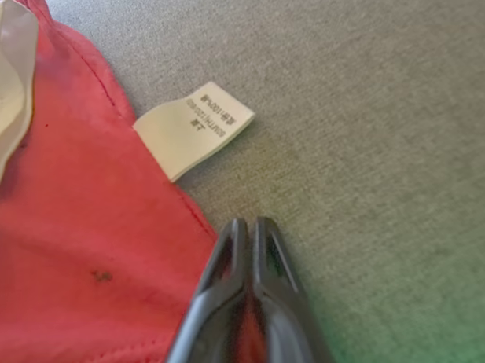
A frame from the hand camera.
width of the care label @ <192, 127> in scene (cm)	3
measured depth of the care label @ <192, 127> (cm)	12
